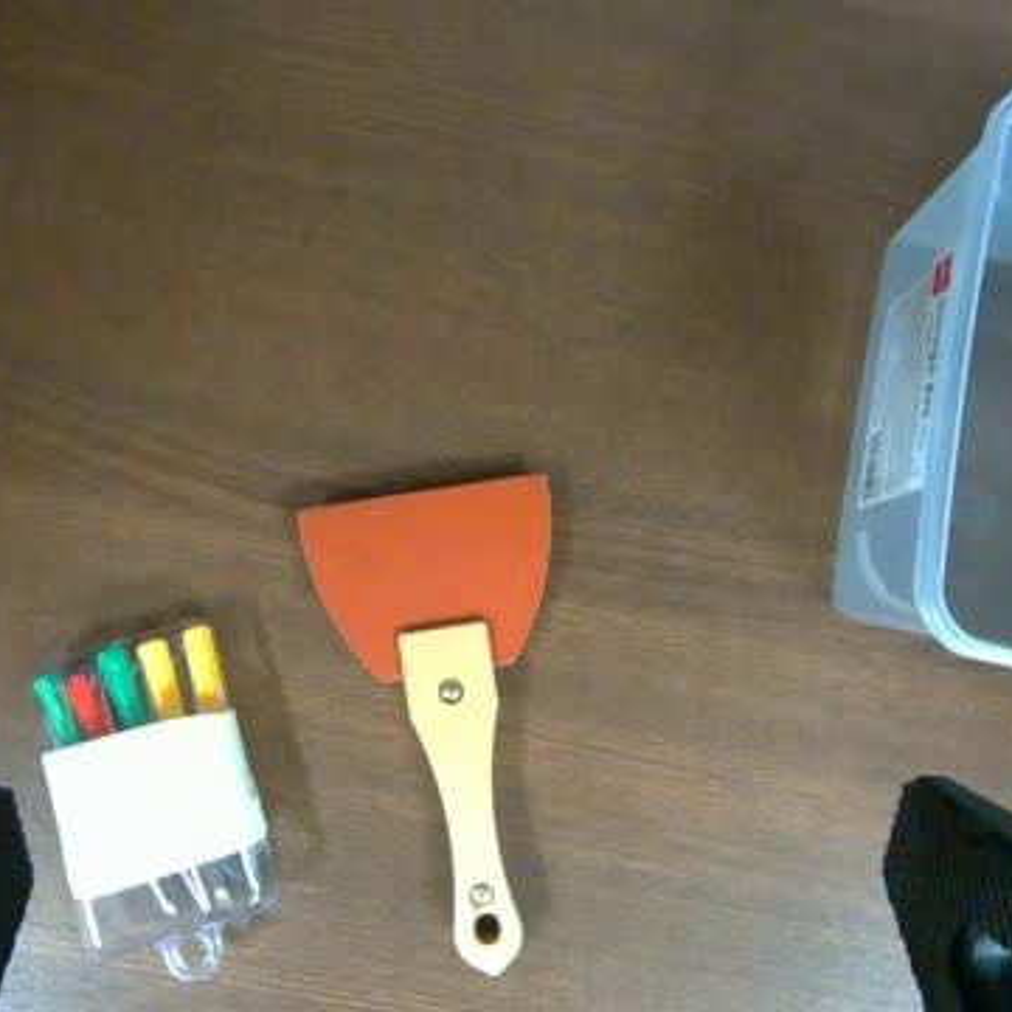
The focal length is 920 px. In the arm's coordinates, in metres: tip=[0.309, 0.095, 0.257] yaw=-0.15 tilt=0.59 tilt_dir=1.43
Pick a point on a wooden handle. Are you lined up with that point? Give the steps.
Wooden handle: at (445, 656)
Spot straight below the gripper: (466, 687)
Offset right in the picture: about -0.008 m
Offset up in the picture: about 0.011 m
Picture right, in the arm's axes = (cos(yaw), sin(yaw)) = (cos(-0.15), sin(-0.15)) = (0.989, -0.149)
Picture up, in the arm's axes = (-sin(yaw), cos(yaw)) = (0.149, 0.989)
Move = offset right * picture right + offset up * picture up = -0.008 * (0.989, -0.149) + 0.011 * (0.149, 0.989) = (-0.006, 0.012) m
New position = tip + move = (0.309, 0.095) + (-0.006, 0.012) = (0.303, 0.107) m
Distance to move = sqrt((-0.006)^2 + 0.012^2) = 0.013 m
Lined up (within 0.02 m)? 0.013 < 0.02, so yes
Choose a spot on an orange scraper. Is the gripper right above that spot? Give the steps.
Orange scraper: at (425, 560)
Spot straight below the gripper: (466, 687)
Offset right in the picture: about -0.016 m
Offset up in the picture: about 0.047 m
Picture right, in the arm's axes = (cos(yaw), sin(yaw)) = (cos(-0.15), sin(-0.15)) = (0.989, -0.149)
Picture up, in the arm's axes = (-sin(yaw), cos(yaw)) = (0.149, 0.989)
Move = offset right * picture right + offset up * picture up = -0.016 * (0.989, -0.149) + 0.047 * (0.149, 0.989) = (-0.009, 0.049) m
New position = tip + move = (0.309, 0.095) + (-0.009, 0.049) = (0.300, 0.144) m
Distance to move = sqrt((-0.009)^2 + 0.049^2) = 0.050 m
Lined up (within 0.02 m)? 0.050 >= 0.02, so no
